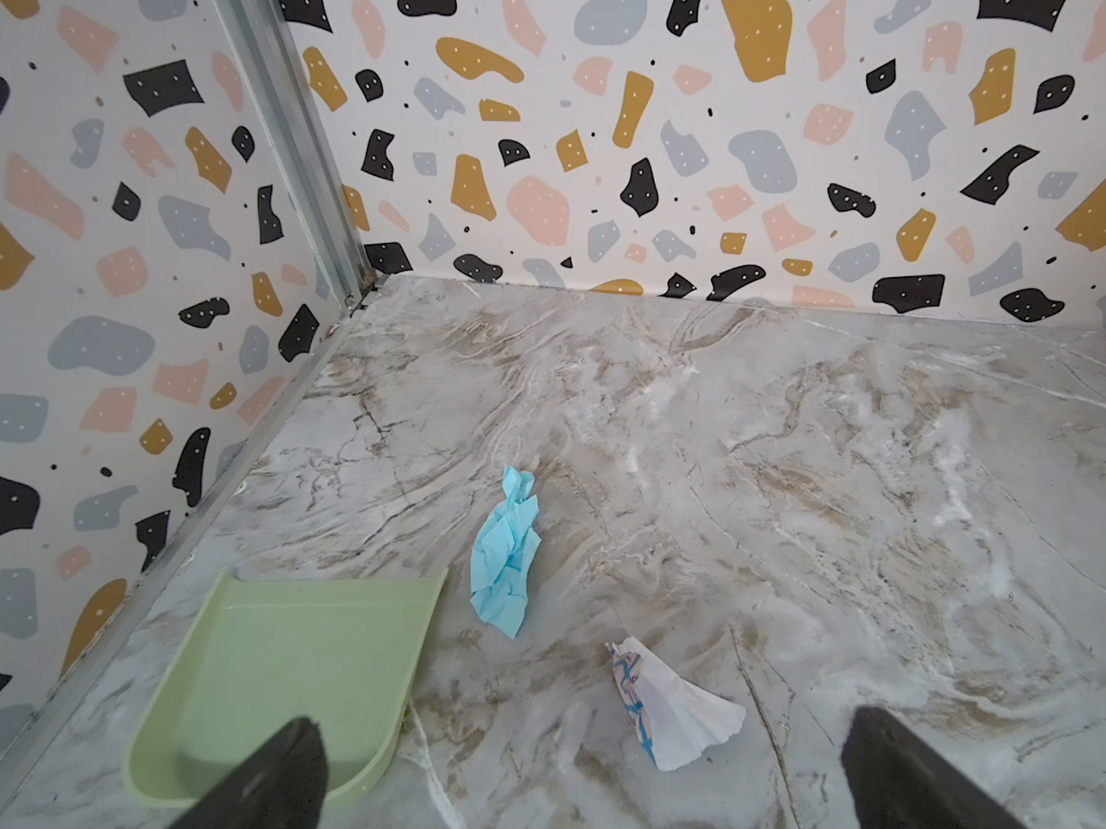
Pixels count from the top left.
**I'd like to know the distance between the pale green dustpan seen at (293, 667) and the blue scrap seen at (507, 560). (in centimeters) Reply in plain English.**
The vector from the pale green dustpan seen at (293, 667) to the blue scrap seen at (507, 560) has a length of 12.1 centimeters.

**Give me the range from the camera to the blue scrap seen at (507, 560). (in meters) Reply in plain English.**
From the viewpoint of this photo, the blue scrap seen at (507, 560) is 0.304 meters away.

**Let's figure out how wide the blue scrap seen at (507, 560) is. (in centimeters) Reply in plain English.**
To grasp the blue scrap seen at (507, 560), the gripper must open about 3.5 centimeters.

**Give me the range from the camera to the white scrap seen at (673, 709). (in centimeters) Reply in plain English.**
The distance from the camera to the white scrap seen at (673, 709) is 25.1 centimeters.

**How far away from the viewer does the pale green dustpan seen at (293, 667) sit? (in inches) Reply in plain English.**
The pale green dustpan seen at (293, 667) lies at roughly 11.0 inches from the camera.

